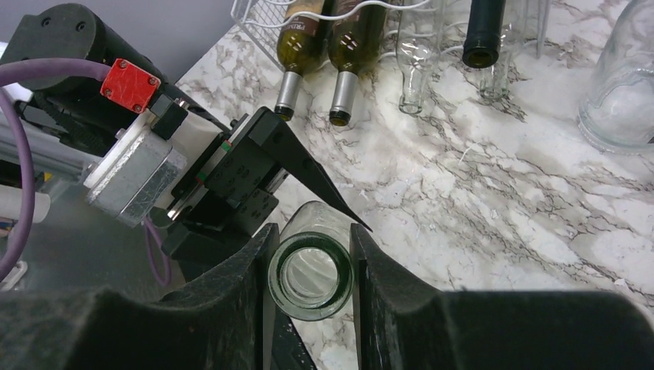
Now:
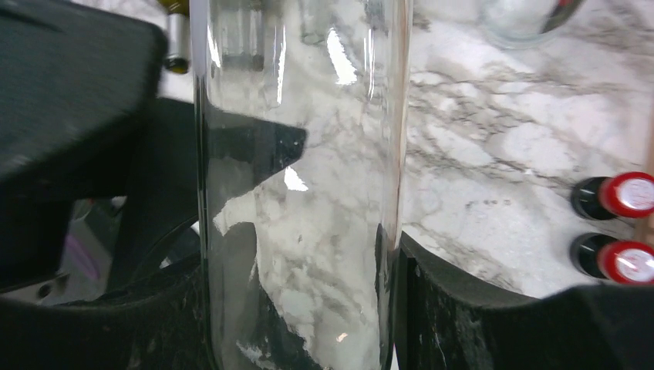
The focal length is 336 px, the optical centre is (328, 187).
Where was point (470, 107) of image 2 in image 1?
[559, 201]
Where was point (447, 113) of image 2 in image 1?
[532, 203]
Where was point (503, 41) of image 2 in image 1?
[604, 143]
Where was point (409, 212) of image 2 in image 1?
hidden
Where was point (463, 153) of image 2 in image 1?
[544, 246]
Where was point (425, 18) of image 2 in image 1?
[521, 109]
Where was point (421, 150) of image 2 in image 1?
[499, 234]
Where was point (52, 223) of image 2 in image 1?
moved
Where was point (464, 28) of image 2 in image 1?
[562, 125]
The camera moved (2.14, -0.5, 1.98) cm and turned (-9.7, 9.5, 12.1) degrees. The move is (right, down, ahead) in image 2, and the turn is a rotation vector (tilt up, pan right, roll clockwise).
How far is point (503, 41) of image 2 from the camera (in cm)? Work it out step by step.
In image 1: (604, 143)
Lens distortion: small
Corrected for the turn = (604, 143) rotated by (9.7, -9.5, -12.1) degrees = (512, 43)
Shift in x = 512 - 503 = 9 px, too small to triangulate
Estimated depth ≈ 34.8 cm
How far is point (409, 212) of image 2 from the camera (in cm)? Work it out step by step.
In image 1: hidden, so can't triangulate
Estimated depth ≈ 36.9 cm
